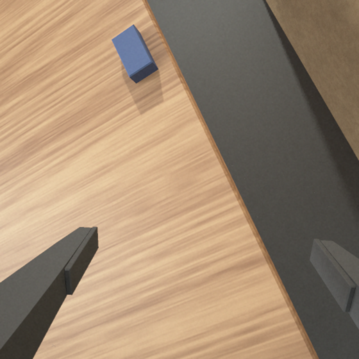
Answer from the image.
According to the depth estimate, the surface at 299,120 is 87.1cm from the camera.
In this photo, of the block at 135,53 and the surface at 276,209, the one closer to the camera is the block at 135,53.
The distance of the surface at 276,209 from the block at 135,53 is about 71.1cm.
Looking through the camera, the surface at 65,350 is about 27.8cm away.
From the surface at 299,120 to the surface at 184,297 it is 75.7cm.
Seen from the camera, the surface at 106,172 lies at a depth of 28.1cm.
